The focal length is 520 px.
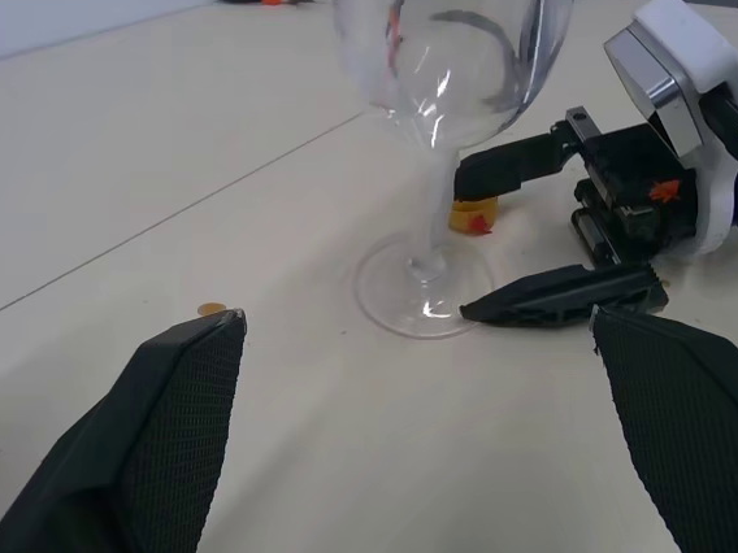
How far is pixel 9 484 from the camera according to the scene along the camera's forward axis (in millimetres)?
173

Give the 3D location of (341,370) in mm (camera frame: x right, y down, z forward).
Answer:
(-11, 38, 206)

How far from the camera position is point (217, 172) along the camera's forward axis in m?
0.320

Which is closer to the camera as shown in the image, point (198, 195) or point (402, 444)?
point (402, 444)

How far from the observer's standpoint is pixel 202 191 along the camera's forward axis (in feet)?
1.000

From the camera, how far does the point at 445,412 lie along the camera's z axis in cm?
19.1

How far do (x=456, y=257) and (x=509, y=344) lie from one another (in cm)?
5.9

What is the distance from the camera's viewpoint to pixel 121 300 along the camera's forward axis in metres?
0.238

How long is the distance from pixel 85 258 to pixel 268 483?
0.532 ft

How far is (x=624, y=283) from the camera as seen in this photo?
0.208m

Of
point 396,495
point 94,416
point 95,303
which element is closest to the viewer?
point 94,416

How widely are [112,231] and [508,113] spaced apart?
0.217 meters

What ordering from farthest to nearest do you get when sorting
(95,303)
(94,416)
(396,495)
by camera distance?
(95,303), (396,495), (94,416)

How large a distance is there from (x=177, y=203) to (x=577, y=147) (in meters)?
0.220

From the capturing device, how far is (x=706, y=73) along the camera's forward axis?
0.522 ft

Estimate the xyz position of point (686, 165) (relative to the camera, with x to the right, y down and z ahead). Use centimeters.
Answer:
(12.7, -4.4, 20.0)

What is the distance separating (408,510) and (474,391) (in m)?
0.054

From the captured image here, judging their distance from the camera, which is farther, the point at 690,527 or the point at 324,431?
the point at 324,431

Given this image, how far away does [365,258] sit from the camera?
256 millimetres

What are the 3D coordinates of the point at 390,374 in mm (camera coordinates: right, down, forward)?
(9, 39, 204)

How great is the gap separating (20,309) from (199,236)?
87 mm

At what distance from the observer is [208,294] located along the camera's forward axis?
9.45 inches
